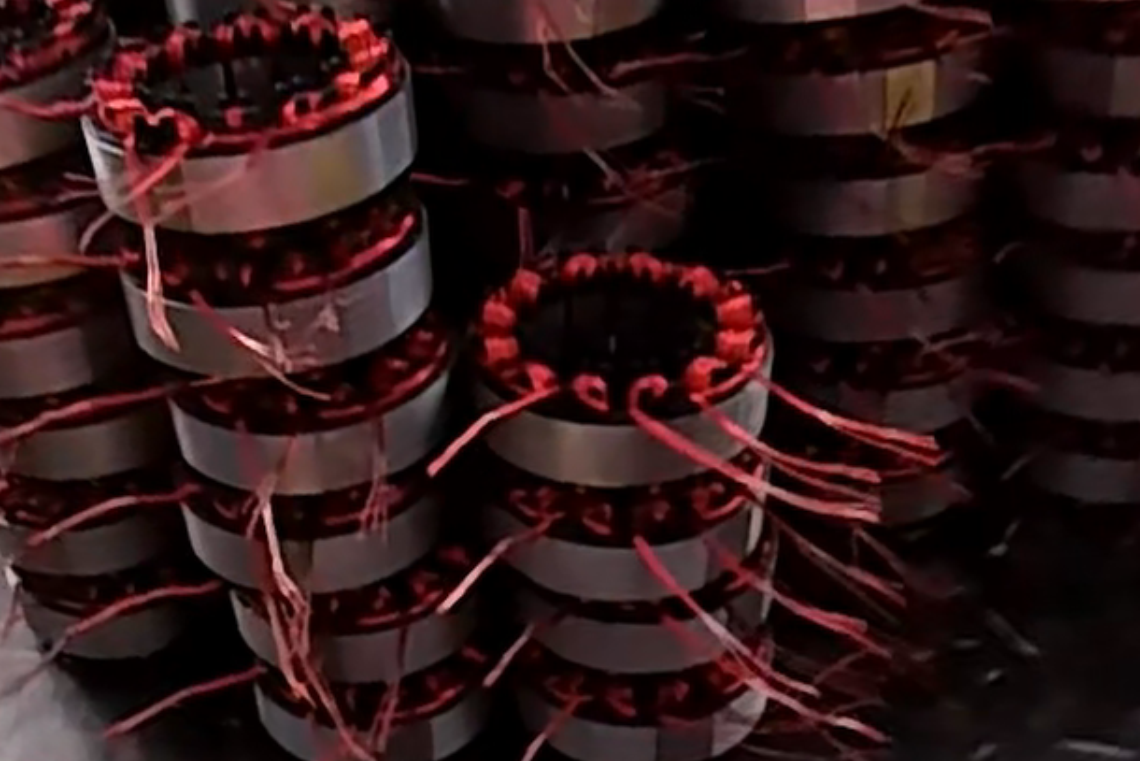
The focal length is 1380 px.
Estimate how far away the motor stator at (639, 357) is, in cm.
40.9
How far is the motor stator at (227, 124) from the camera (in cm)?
37.3
